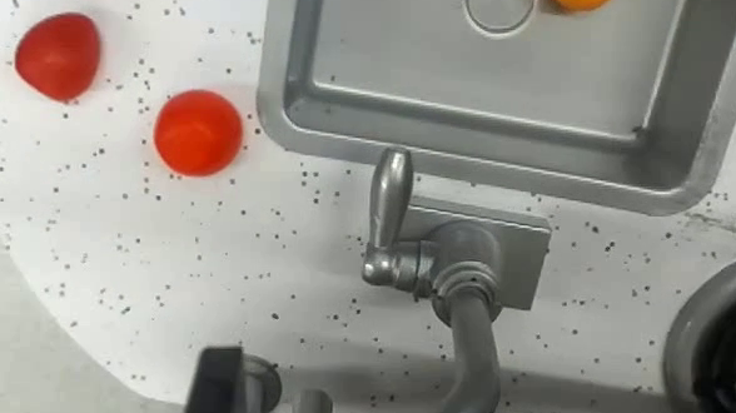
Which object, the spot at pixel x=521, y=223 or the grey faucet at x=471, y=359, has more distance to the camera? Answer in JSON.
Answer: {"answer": "spot at pixel x=521, y=223"}
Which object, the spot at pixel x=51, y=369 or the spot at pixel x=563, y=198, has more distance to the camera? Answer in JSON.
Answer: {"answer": "spot at pixel x=51, y=369"}
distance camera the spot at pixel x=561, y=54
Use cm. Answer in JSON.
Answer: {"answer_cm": 55.2}
